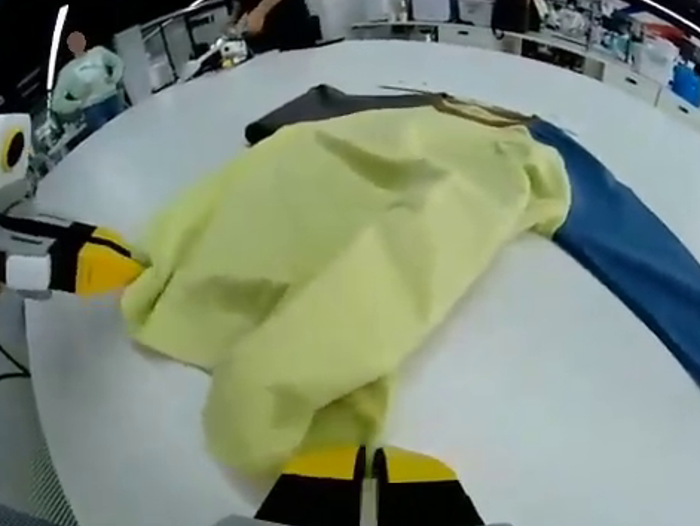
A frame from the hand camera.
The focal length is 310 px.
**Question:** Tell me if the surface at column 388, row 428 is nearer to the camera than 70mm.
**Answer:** No.

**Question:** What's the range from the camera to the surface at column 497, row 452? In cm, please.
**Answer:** That's 9.4cm.

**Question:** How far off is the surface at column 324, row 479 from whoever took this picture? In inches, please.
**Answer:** It's roughly 2.9in from the lens.

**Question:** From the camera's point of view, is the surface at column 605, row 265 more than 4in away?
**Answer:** Yes.

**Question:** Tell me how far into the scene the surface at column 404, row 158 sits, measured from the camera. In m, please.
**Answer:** Its depth is about 0.222m.

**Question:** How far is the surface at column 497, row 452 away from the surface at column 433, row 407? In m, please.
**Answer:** Around 0.033m.

